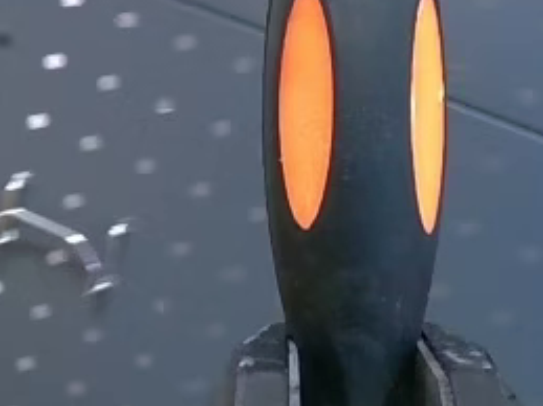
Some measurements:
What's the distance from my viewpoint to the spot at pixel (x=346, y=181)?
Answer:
~11.2 cm
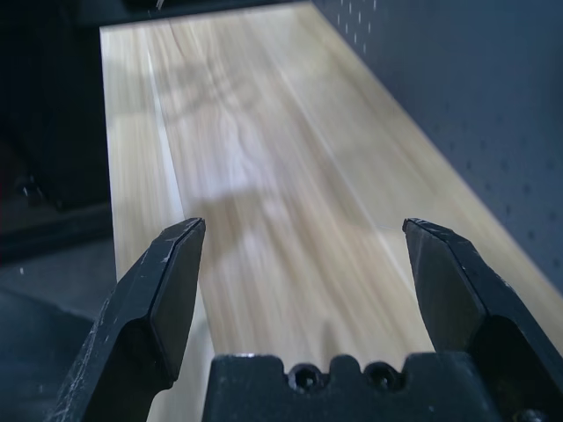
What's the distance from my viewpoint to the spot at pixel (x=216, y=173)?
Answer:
~29.8 cm
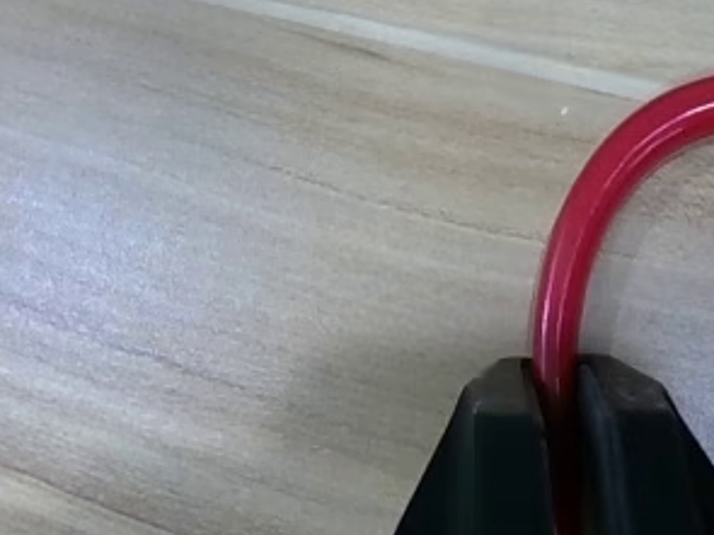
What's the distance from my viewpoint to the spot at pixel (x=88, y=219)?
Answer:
~14.7 cm
